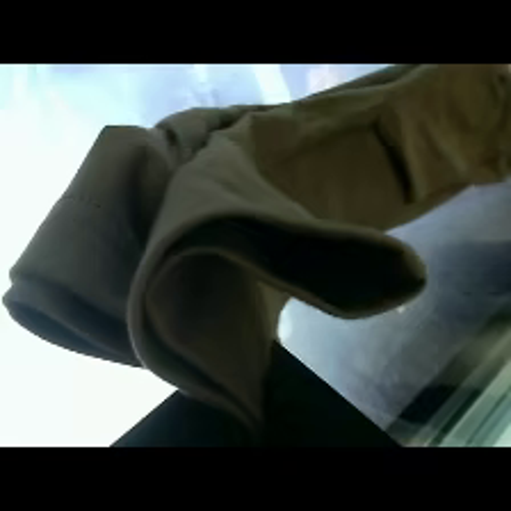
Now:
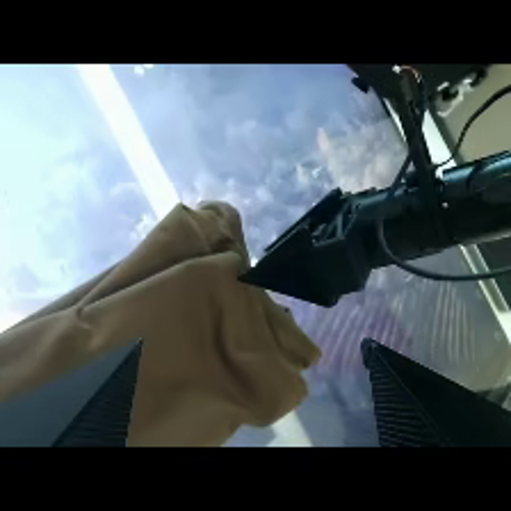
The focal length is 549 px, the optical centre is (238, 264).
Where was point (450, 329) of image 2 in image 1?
out of view
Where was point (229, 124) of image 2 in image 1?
out of view
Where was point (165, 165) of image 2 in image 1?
out of view
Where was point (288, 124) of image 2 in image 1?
out of view
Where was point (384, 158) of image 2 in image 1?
out of view
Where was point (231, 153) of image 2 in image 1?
out of view
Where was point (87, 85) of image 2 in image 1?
out of view
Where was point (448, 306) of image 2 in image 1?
out of view
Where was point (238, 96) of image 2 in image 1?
out of view
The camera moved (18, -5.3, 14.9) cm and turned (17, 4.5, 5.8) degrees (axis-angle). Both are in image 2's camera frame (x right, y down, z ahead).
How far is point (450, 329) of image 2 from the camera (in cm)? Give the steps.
In image 1: out of view, so can't triangulate
Depth ≈ 67.7 cm
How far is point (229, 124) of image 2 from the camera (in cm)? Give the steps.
In image 1: out of view, so can't triangulate
Depth ≈ 55.8 cm
